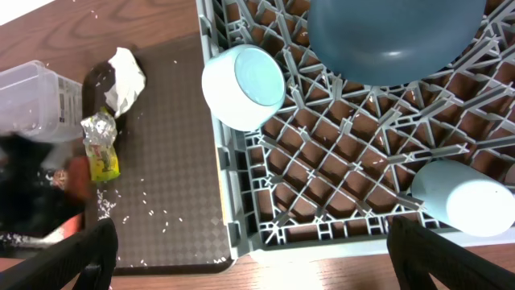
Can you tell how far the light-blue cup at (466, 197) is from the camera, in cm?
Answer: 24.9cm
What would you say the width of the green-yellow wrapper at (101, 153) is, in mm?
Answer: 55mm
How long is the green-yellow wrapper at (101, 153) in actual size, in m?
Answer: 0.127m
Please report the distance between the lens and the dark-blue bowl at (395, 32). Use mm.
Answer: 281mm
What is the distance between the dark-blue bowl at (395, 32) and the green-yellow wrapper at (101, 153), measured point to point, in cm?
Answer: 50.8cm
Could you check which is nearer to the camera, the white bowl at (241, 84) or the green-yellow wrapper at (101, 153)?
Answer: the white bowl
